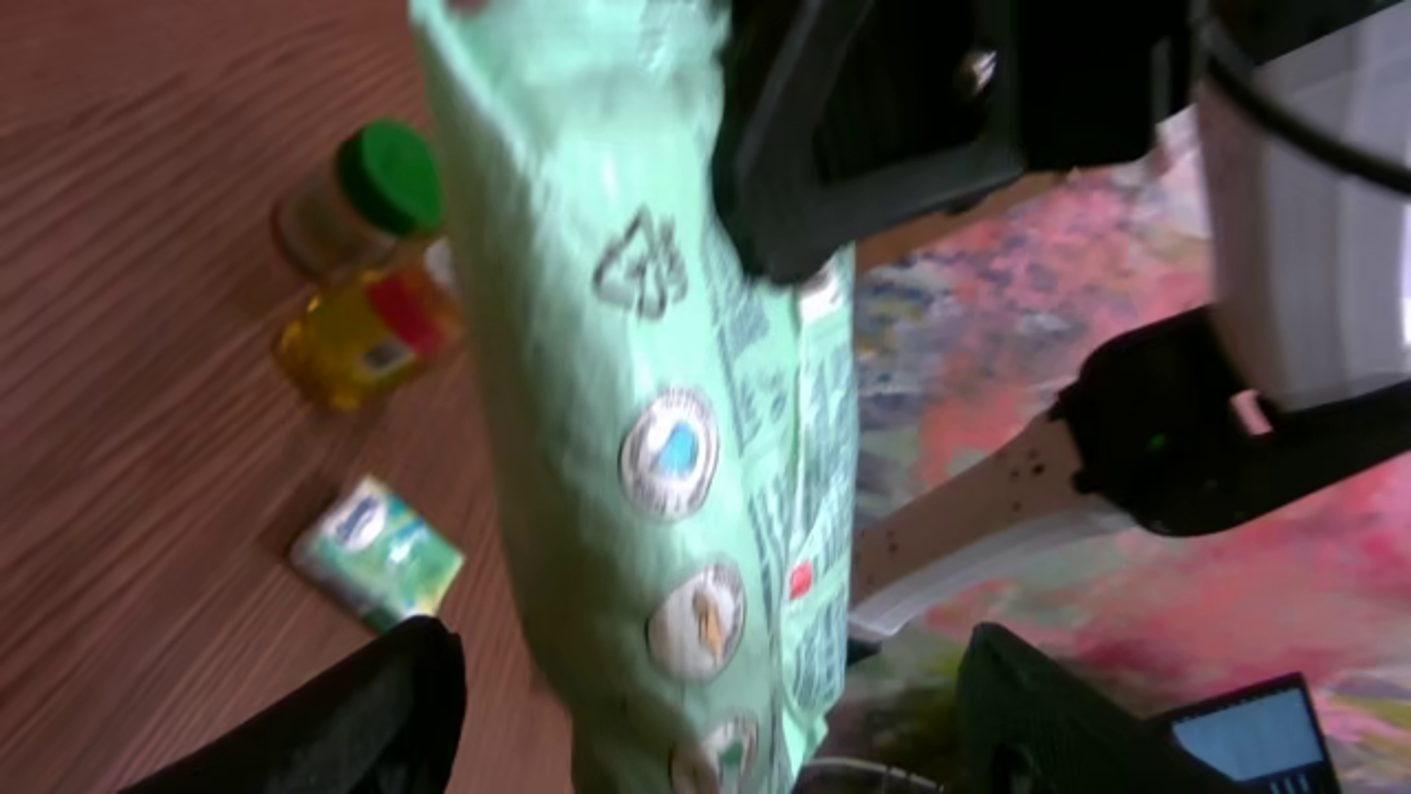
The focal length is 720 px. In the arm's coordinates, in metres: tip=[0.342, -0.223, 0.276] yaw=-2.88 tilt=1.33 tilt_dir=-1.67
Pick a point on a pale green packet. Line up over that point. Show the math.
Pale green packet: at (669, 393)
Spot straight below the gripper: below the picture
Error right in the picture ≈ -0.038 m
Error up in the picture ≈ 0.009 m
Picture right, in the arm's axes = (cos(yaw), sin(yaw)) = (cos(-2.88), sin(-2.88)) = (-0.966, -0.259)
Picture up, in the arm's axes = (-sin(yaw), cos(yaw)) = (0.259, -0.966)
Move = error right · picture right + error up · picture up = -0.038 · (-0.966, -0.259) + 0.009 · (0.259, -0.966) = (0.039, 0.001) m
Goal = tip + move = (0.342, -0.223) + (0.039, 0.001) = (0.381, -0.222) m
Length of the move = √(0.039² + 0.001²) = 0.039 m
Lined up before the move (within 0.02 m)? 0.039 ≥ 0.02, so no
